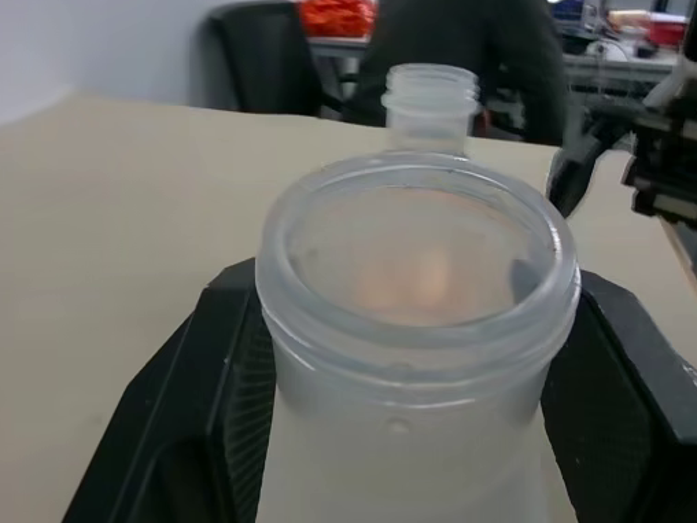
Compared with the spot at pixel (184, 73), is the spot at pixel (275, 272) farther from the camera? No.
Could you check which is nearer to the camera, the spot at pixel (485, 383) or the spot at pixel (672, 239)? The spot at pixel (485, 383).
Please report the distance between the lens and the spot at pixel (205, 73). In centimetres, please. About 95.3cm.
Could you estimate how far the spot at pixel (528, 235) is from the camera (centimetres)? About 8.0cm.
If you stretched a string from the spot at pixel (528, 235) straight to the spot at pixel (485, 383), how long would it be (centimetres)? About 2.5cm.
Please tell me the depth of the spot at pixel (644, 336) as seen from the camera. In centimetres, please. About 6.6cm.
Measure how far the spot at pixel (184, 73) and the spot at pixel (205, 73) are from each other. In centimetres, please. About 4.8cm.
